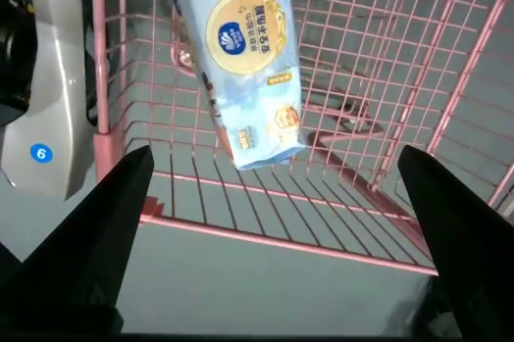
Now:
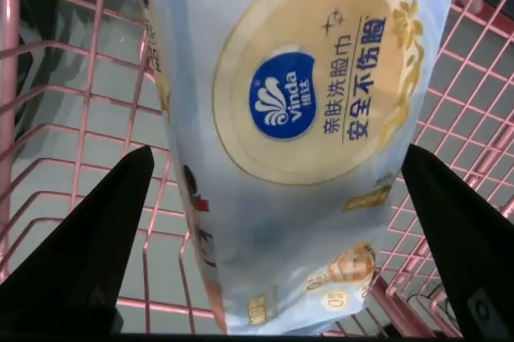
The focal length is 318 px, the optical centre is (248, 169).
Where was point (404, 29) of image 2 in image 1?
[272, 7]
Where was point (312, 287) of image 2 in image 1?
[269, 131]
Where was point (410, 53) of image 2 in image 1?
[278, 15]
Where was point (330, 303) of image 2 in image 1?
[280, 140]
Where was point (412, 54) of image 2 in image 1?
[279, 15]
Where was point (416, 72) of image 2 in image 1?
[284, 21]
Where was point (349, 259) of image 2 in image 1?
[284, 115]
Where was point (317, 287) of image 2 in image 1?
[271, 131]
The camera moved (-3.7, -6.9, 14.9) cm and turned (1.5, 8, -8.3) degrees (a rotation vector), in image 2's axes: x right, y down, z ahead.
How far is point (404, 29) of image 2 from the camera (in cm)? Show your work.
Match in image 1: (272, 7)
Lens distortion: small
Without the rotation = (272, 7) rotated by (-1.5, -8, 8.3) degrees = (250, 20)
Disparity in x = 250 − 404 = -154 px
Pixels from centre = 250 − 248 = 2 px
Depth = (focal length × move right − pixels from centre × move ahead) ÷ disparity = (318 × (-3.7) − 2 × 14.9) ÷ (-154) = (-1176.6 − 29.8) ÷ (-154) = -1206.4 ÷ (-154) = 7.8 cm
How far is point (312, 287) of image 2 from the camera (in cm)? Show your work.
Match in image 1: (269, 131)
Lens distortion: small
Without the rotation = (269, 131) rotated by (-1.5, -8, 8.3) degrees = (229, 140)
Disparity in y = 140 − 287 = -147 px
Pixels from centre = 140 − 169 = -29 px
Depth = (focal length × move down − pixels from centre × move ahead) ÷ disparity = (318 × (-6.9) − (-29) × 14.9) ÷ (-147) = (-2194.2 − (-432.1)) ÷ (-147) = -1762.1 ÷ (-147) = 12.0 cm
